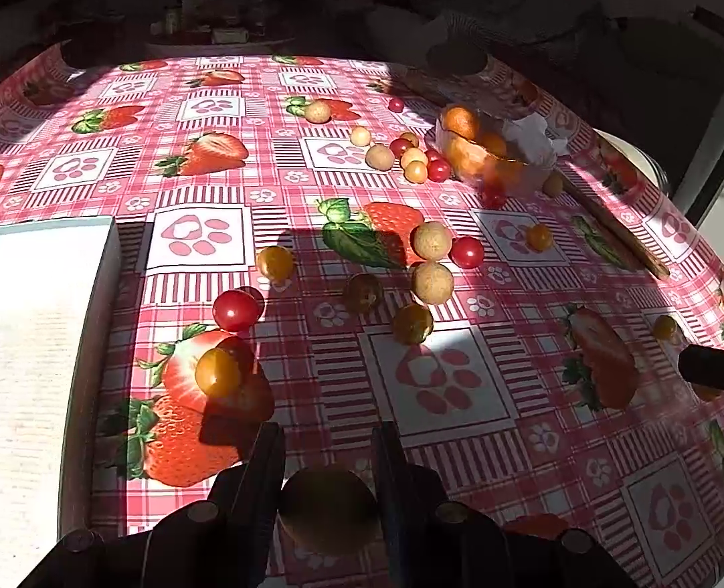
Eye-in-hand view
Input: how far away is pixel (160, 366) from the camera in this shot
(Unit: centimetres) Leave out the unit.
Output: 18.2
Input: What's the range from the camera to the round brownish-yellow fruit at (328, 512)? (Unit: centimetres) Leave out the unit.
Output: 9.7
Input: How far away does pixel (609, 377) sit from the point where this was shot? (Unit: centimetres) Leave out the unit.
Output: 23.4
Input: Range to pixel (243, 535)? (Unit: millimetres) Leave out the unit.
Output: 67
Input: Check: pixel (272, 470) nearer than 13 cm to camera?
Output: Yep
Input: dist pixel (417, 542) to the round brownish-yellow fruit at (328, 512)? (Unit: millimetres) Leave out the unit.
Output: 37
